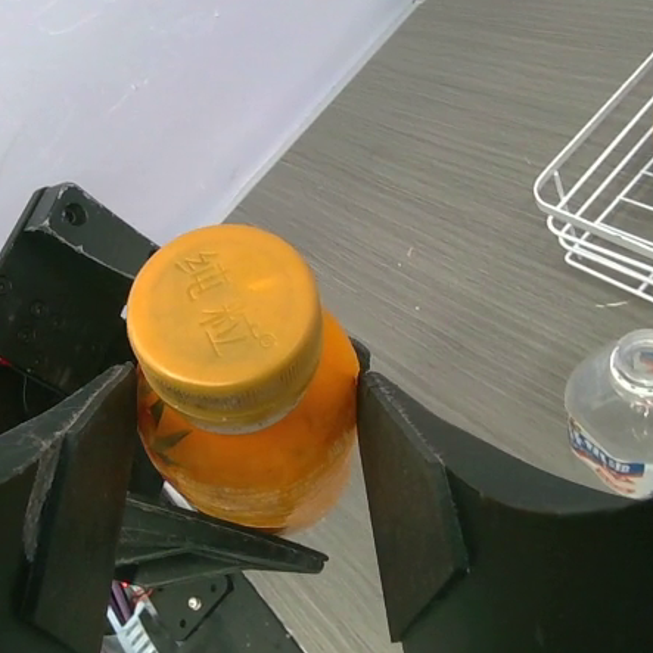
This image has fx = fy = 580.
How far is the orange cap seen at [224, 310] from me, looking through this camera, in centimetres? Roughly 10.9 centimetres.
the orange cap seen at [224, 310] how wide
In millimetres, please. It's about 36 millimetres across.
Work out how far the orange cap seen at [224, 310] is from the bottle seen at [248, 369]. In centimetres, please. That's roughly 1.3 centimetres.
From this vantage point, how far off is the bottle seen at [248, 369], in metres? It's 0.103 metres away.
